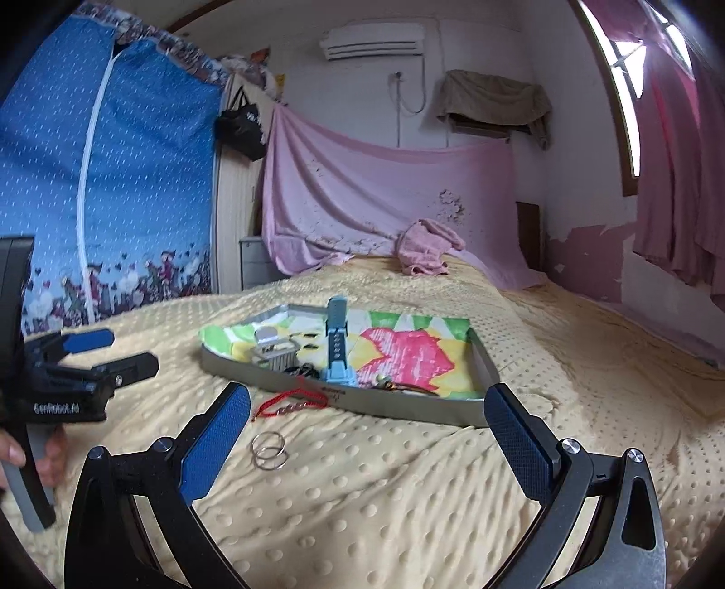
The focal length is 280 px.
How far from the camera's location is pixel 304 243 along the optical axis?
1466 mm

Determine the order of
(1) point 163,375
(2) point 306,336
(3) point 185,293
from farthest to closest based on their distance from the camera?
1. (3) point 185,293
2. (2) point 306,336
3. (1) point 163,375

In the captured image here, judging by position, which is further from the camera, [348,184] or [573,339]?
[348,184]

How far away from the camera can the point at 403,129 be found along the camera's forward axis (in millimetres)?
1661

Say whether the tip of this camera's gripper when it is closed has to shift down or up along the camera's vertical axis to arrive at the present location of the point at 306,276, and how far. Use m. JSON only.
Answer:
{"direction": "up", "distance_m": 0.145}

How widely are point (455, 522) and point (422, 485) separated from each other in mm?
39

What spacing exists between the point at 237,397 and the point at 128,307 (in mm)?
1012

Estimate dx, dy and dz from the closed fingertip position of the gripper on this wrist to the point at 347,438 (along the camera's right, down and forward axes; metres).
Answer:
(-0.016, 0.078, 0.092)

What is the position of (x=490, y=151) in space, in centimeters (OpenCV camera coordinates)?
(87.0, -106.4, 156.2)

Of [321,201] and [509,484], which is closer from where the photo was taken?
[509,484]

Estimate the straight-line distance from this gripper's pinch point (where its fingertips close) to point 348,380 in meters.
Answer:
0.155

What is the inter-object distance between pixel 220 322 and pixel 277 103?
201.6cm

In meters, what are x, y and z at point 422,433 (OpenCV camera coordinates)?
(0.052, 0.115, 0.228)

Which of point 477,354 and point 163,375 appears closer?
point 163,375

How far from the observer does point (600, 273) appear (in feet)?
3.173

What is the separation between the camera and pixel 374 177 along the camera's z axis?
5.563ft

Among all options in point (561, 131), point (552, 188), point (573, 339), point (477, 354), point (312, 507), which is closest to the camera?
point (312, 507)

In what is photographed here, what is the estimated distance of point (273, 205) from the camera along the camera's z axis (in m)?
1.571

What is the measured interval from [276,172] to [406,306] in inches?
56.03

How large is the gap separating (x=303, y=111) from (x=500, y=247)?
1747 millimetres

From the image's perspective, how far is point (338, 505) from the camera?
15.1 centimetres

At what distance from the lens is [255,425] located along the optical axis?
0.741 feet

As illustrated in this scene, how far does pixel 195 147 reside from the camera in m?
0.966

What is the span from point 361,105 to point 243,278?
1485 mm

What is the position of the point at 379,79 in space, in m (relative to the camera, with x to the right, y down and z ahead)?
(0.116, -1.706, 1.583)

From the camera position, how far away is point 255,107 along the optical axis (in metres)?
1.173

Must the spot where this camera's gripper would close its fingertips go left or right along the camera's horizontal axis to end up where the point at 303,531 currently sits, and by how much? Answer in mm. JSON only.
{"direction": "left", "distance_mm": 39}
